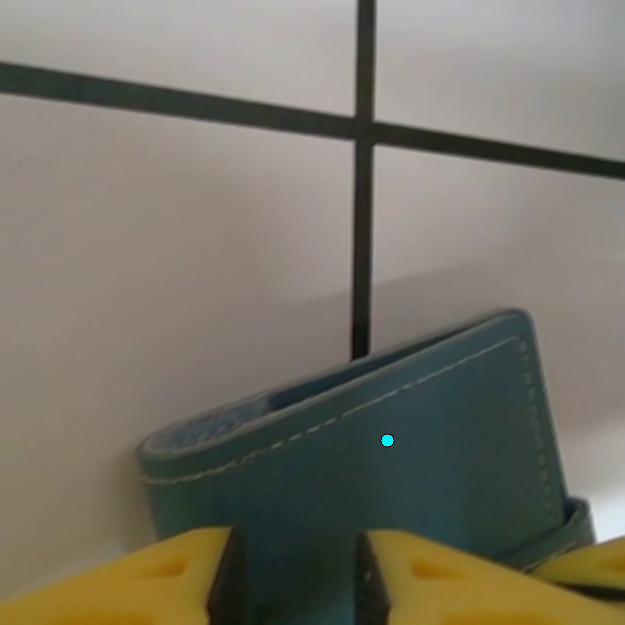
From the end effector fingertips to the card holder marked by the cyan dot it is two centimetres.
